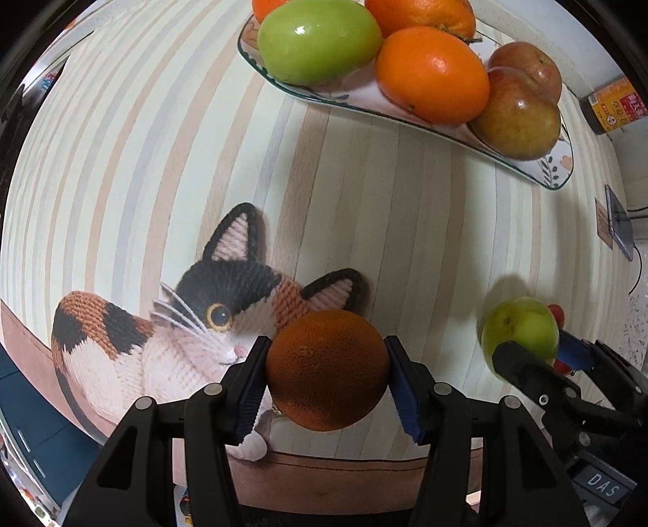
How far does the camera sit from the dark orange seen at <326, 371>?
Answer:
I'd say 8.4 cm.
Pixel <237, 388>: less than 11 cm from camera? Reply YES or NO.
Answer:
YES
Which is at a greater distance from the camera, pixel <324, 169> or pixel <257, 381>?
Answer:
Pixel <324, 169>, I'd say.
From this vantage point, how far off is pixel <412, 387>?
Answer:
Estimated at 7.8 cm.
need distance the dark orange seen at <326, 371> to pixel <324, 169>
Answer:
roughly 10.2 cm
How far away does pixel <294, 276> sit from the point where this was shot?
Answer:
Depth: 13.0 cm.
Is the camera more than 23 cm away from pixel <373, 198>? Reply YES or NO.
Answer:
NO
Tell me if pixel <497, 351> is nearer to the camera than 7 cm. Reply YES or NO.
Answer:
NO
